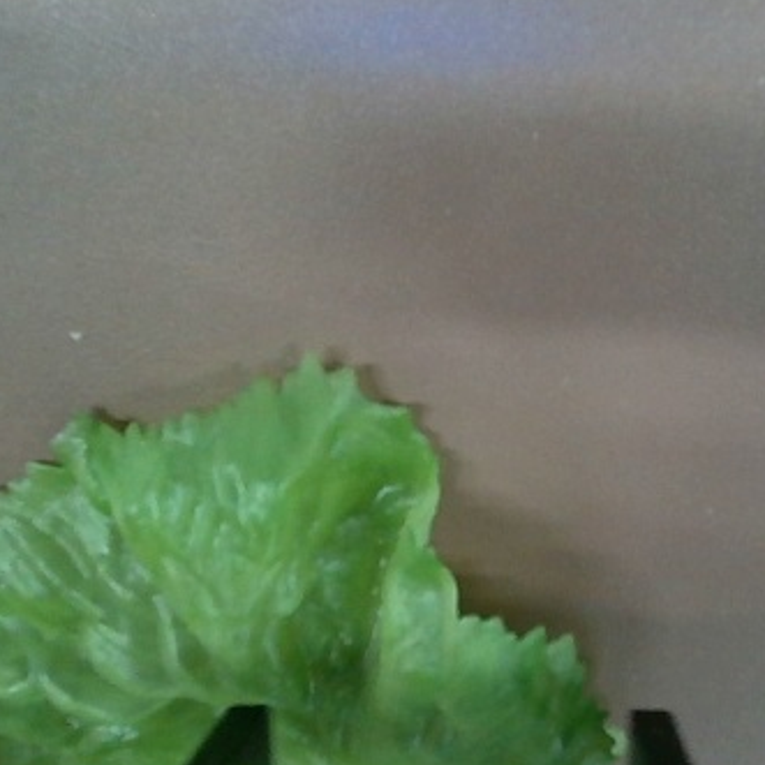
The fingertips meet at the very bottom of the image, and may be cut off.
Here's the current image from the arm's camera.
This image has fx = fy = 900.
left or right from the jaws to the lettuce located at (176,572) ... left
